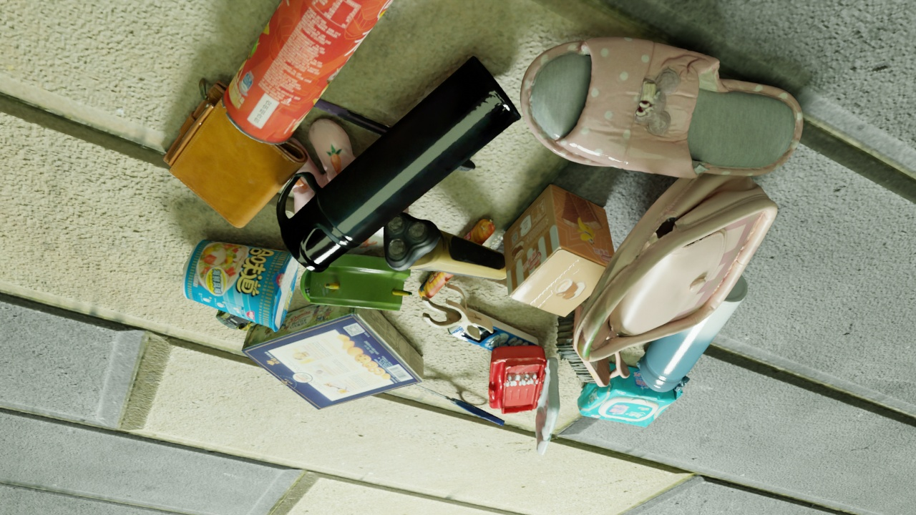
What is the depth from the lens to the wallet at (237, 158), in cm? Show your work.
Edges: (184, 121), (277, 193)
Physical size across the view ~ 11.4 cm
Size in pixels = sqrt((277 - 184)**2 + (193 - 121)**2) = 118 px
Focal length ~ 660 px
Distance = focal length * physical size / size in pixels = 660 * 11.4 / 118 = 63.8 cm
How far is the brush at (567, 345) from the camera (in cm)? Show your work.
Edges: (559, 317), (610, 381)
Physical size across the view ~ 11.0 cm
Size in pixels = sqrt((610 - 559)**2 + (381 - 317)**2) = 82 px
Distance = focal length * physical size / size in pixels = 660 * 11.0 / 82 = 88.5 cm
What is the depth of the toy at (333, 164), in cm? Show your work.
Edges: (318, 118), (364, 247)
Physical size across the view ~ 14.2 cm
Size in pixels = sqrt((364 - 318)**2 + (247 - 118)**2) = 137 px
Distance = focal length * physical size / size in pixels = 660 * 14.2 / 137 = 68.4 cm
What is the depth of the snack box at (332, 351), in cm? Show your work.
Edges: (243, 345), (422, 375)
Physical size across the view ~ 25.0 cm
Size in pixels = sqrt((422 - 243)**2 + (375 - 345)**2) = 181 px
Distance = focal length * physical size / size in pixels = 660 * 25.0 / 181 = 91.2 cm
